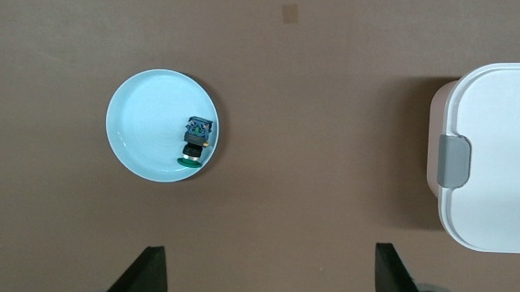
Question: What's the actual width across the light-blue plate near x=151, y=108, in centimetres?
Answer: about 18.4 cm

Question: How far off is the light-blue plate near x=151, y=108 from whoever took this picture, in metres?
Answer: about 0.586 m

